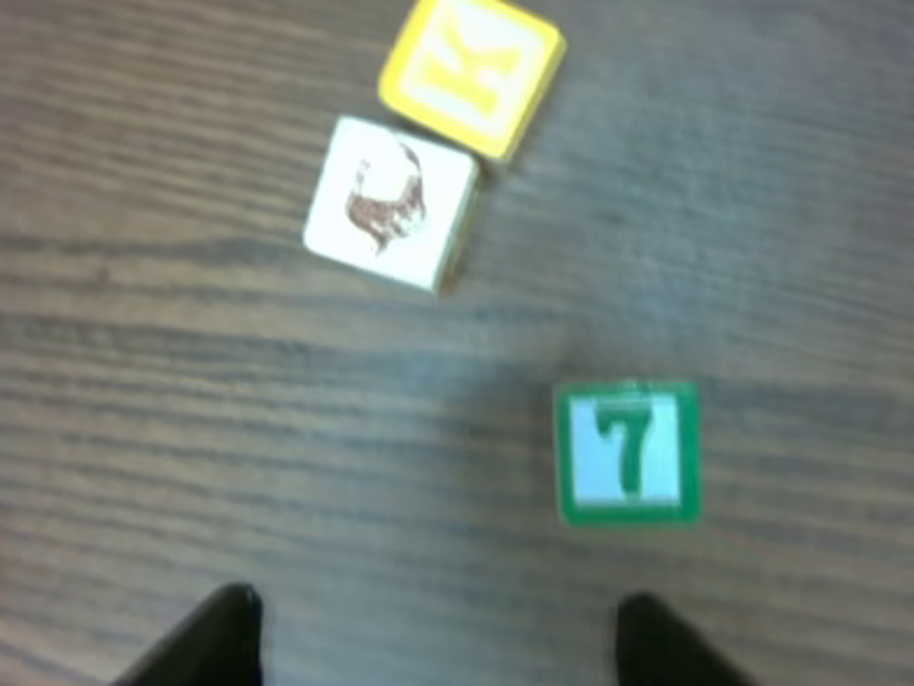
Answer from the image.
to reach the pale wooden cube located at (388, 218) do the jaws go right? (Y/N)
N

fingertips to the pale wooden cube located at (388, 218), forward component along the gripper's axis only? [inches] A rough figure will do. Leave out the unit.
3

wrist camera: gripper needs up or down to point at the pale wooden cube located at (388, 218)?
up

